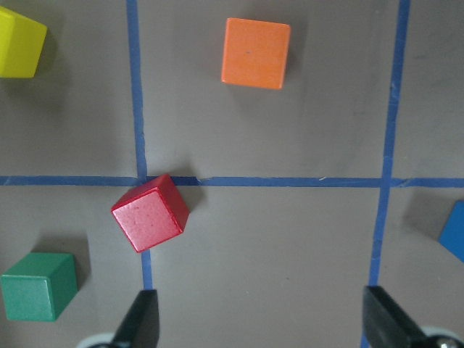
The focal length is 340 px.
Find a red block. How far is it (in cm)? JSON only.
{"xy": [152, 213], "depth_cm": 29.9}
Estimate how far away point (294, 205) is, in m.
0.347
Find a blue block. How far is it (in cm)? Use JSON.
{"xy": [452, 238], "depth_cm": 33.5}
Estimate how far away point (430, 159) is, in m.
0.333
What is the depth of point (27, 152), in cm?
33.6
